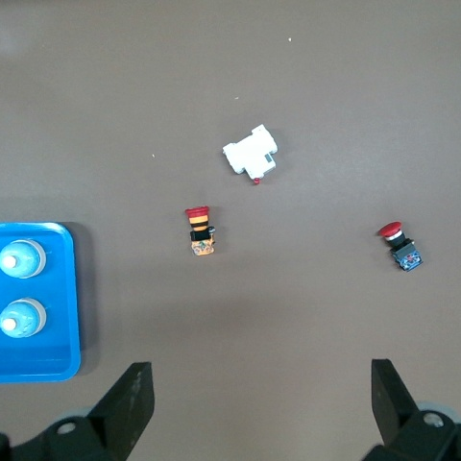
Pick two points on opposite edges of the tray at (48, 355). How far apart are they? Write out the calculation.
Actual span ≈ 26.1 cm
Edges: (28, 223), (28, 381)
Span in the image = 381 - 223 = 158 px
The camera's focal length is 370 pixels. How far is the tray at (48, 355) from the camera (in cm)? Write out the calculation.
Depth = focal length · actual span / span in the image = 370 · 26.1 / 158 = 61.1 cm
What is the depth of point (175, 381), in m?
0.640
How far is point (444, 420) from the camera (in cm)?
10.3
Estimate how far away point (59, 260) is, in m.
0.618
